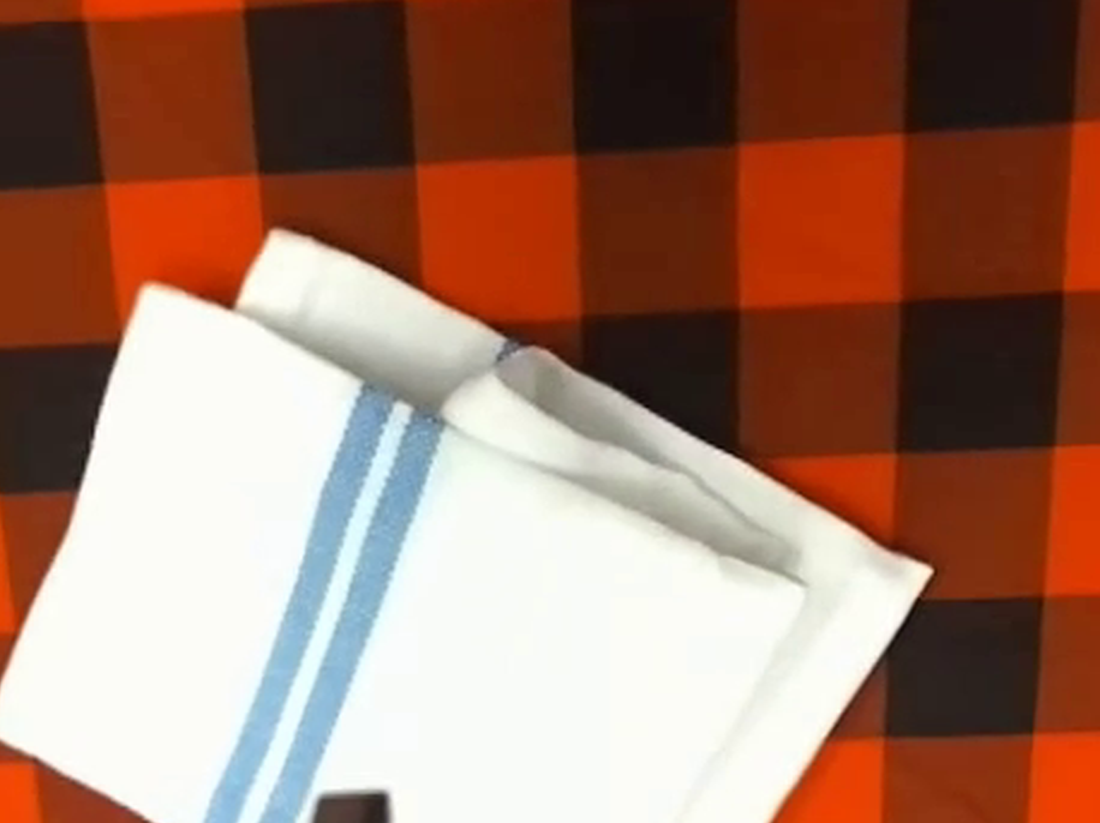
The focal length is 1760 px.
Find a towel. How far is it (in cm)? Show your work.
Position in the image: (356, 610)
Edges: (87, 474), (686, 810)
Size in pixels = sqrt((686 - 87)^2 + (810 - 474)^2) = 687 px
Actual size ≈ 18.3 cm
Depth = focal length * actual size / size in pixels = 1760 * 18.3 / 687 = 46.9 cm
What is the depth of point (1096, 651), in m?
0.476
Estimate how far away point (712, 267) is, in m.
0.451
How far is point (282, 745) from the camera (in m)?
0.483
